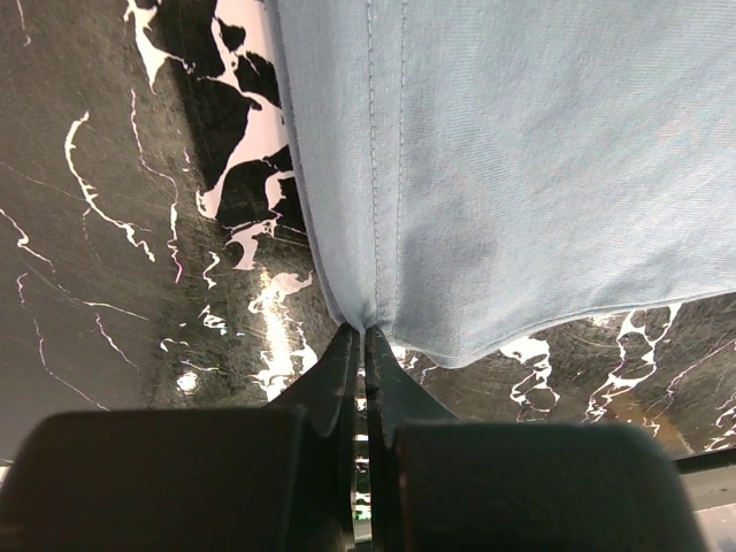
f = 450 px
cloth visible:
Yes
